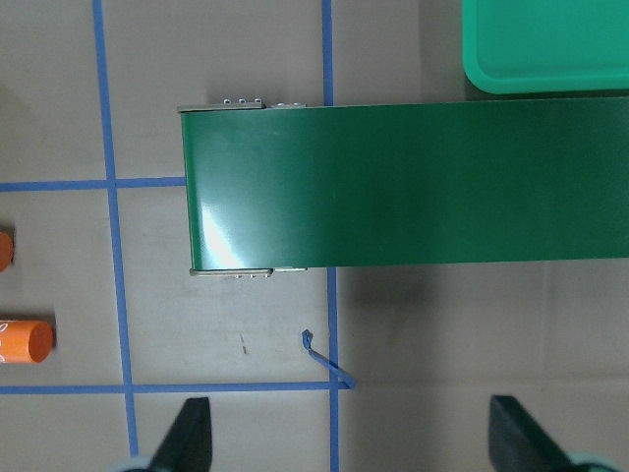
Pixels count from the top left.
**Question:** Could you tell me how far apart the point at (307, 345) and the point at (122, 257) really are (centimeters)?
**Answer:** 23.0 centimeters

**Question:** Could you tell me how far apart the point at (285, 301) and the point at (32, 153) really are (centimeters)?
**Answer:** 31.9 centimeters

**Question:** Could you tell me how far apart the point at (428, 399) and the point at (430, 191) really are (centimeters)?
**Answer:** 25.4 centimeters

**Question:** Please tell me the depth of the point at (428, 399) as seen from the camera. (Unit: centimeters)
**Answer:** 52.8 centimeters

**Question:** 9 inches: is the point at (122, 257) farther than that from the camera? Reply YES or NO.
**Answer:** YES

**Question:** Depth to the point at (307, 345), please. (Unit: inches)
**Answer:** 20.4 inches

